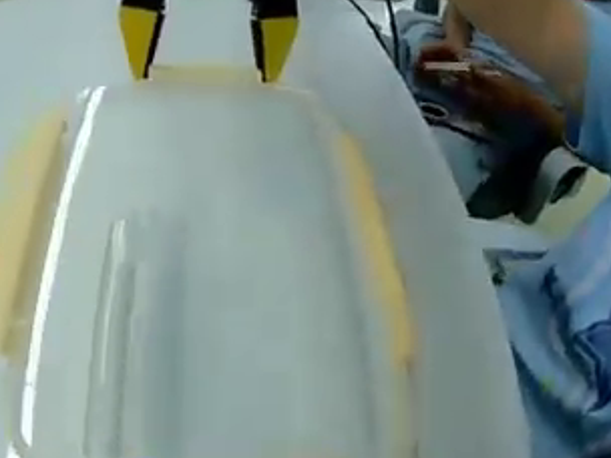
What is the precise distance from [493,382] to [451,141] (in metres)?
0.576

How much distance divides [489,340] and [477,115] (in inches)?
23.31

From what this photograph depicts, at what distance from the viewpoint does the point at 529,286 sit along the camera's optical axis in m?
0.404

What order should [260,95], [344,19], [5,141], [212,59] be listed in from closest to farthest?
[260,95], [5,141], [212,59], [344,19]

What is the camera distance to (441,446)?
0.212 meters

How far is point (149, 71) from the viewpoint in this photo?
0.716ft

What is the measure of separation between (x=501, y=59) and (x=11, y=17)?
915 mm

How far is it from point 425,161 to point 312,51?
0.188 metres

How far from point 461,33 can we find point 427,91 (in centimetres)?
24.1

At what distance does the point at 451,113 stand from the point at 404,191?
1.671ft

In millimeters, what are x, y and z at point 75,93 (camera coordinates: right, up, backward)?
(-214, 144, -359)

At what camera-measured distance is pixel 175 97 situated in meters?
0.230

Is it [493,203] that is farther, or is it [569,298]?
[493,203]

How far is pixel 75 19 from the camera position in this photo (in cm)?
47.5

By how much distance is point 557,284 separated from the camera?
36.8cm

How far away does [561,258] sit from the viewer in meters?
0.390

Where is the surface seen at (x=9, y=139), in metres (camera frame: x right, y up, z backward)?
(-0.259, 0.095, -0.312)

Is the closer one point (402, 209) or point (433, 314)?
point (433, 314)

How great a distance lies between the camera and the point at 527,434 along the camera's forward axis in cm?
22.4

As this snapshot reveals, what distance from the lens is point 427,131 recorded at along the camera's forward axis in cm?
38.5

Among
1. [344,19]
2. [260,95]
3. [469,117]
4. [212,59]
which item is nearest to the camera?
[260,95]

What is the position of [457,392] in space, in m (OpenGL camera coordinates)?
(0.097, -0.093, -0.234)

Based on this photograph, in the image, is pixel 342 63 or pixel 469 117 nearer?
pixel 342 63
